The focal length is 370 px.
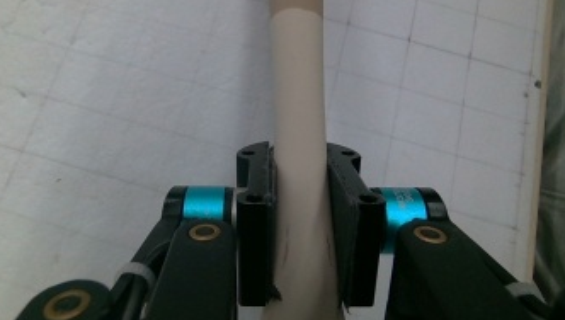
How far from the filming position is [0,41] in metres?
0.12

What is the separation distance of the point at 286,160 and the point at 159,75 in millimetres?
71

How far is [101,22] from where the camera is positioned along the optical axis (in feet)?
0.43

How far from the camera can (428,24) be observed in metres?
0.14

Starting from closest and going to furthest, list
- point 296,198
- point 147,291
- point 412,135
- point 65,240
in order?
point 147,291 → point 296,198 → point 65,240 → point 412,135

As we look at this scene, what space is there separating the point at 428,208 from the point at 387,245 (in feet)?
0.04

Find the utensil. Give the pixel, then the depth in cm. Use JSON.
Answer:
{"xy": [298, 106], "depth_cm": 8.3}

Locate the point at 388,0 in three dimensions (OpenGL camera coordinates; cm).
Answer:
(4.1, 6.2, -14.5)

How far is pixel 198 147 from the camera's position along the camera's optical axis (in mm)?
124

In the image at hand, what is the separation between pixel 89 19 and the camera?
0.13 meters

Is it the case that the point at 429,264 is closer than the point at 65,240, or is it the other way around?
the point at 429,264

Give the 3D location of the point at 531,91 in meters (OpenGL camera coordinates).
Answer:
(0.092, 0.026, -0.142)

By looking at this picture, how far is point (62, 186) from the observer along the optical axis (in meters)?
0.12

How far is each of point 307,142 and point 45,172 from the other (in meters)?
0.09

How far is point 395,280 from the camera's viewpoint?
0.236 ft

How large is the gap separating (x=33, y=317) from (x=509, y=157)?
0.477 feet

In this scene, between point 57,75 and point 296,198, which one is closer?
point 296,198

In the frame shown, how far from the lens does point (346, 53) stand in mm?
138
